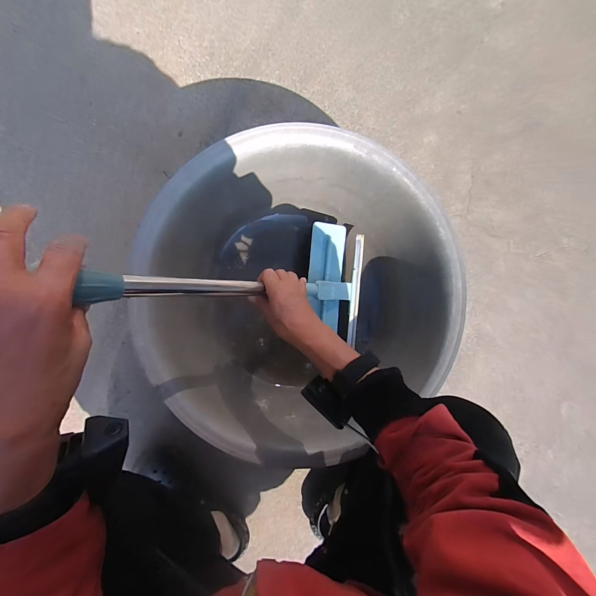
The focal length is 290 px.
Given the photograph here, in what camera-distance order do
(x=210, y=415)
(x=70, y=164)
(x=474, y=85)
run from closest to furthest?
1. (x=210, y=415)
2. (x=70, y=164)
3. (x=474, y=85)

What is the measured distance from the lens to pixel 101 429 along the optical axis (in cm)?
22.2

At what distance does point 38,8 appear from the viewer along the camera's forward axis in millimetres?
605

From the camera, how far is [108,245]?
0.61m

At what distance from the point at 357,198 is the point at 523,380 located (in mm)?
670

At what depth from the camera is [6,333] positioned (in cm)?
16.7

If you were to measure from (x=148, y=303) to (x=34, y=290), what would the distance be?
0.30m

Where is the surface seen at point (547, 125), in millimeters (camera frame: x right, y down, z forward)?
(683, -473, 804)

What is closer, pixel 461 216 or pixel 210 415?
pixel 210 415

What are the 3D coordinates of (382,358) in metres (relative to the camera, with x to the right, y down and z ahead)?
(0.191, 0.136, 0.660)

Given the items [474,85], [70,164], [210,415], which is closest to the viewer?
[210,415]

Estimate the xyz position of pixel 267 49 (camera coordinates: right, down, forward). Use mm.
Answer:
(-70, -578, 681)

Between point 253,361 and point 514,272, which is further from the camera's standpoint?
point 514,272

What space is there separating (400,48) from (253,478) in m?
1.09

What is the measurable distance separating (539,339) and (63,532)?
3.310ft

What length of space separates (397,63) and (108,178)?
2.423 ft

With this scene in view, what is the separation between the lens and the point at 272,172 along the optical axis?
0.56 m

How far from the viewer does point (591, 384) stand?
838 mm

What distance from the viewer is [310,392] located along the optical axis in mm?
393

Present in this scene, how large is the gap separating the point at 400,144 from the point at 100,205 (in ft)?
2.33

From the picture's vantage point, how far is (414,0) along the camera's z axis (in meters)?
0.75

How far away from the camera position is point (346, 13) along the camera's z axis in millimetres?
714

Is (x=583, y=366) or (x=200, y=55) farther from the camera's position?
(x=583, y=366)
